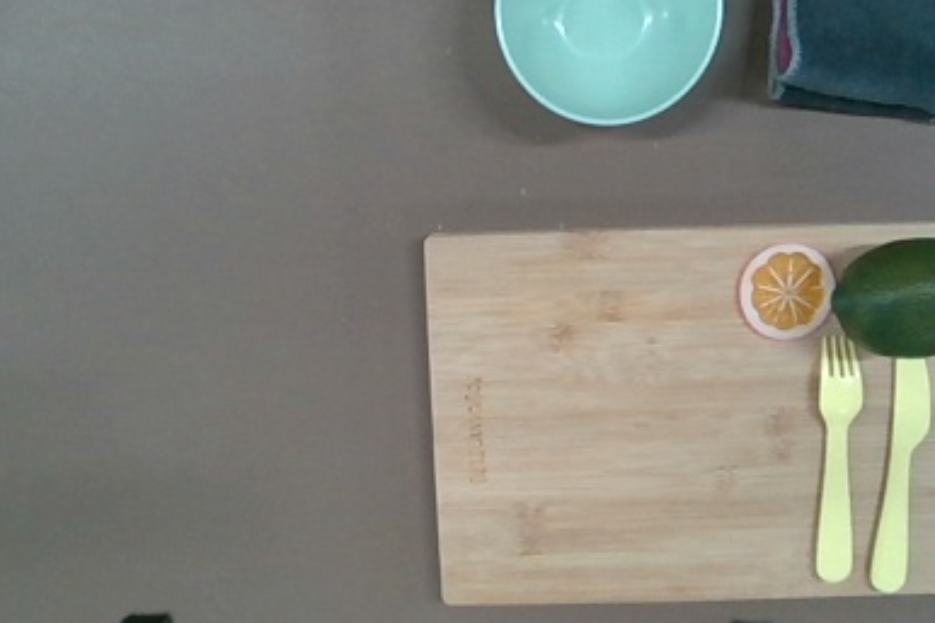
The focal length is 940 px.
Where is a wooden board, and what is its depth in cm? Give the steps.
Location: (638, 420)
Opposite edges: (701, 229), (709, 600)
Size in the image = sqrt((709 - 701)^2 + (600 - 229)^2) = 371 px
True size ≈ 23.7 cm
Depth = focal length * true size / size in the image = 940 * 23.7 / 371 = 60.0 cm
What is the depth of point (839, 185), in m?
0.558
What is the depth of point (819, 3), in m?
0.516
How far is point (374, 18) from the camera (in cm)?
54.5
